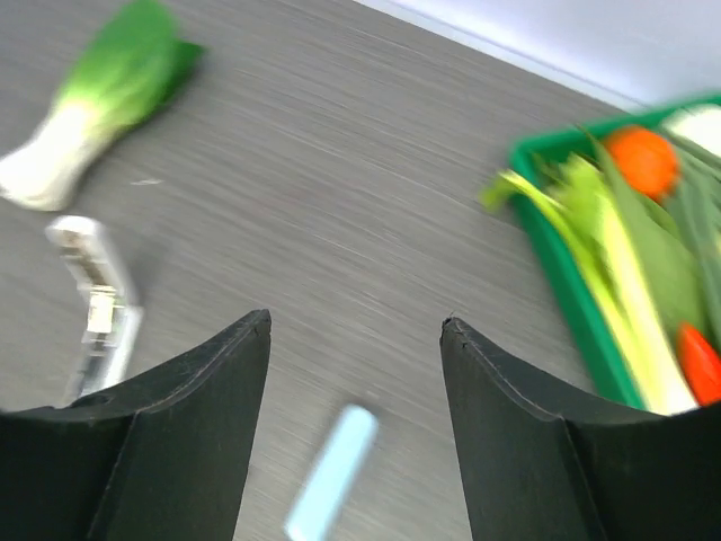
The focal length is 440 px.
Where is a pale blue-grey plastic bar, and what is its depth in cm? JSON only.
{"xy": [313, 512], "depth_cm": 30.8}
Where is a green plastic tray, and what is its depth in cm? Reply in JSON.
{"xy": [614, 383], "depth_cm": 34.5}
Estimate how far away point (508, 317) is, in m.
0.415
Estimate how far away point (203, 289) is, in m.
0.414
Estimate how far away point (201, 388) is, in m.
0.086
